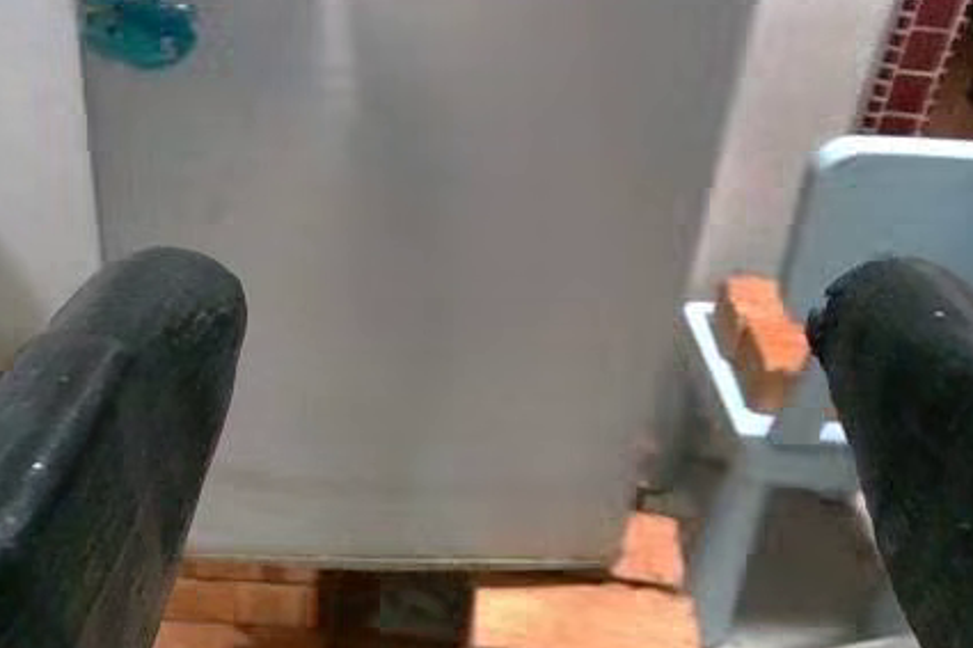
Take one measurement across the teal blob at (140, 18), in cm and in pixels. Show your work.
Physical size ~ 7.4 cm
Edges: (81, 18), (195, 18)
Size in the image = 195 - 81 = 114 px
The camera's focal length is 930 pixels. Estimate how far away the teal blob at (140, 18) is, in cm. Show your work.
Depth = focal length * physical size / size in the image = 930 * 7.4 / 114 = 60.4 cm
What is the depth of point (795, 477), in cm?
94.2
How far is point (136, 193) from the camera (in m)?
0.661
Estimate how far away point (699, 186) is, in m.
0.686
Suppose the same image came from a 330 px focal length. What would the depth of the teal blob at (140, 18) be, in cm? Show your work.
Depth = focal length * physical size / size in the image = 330 * 7.4 / 114 = 21.4 cm
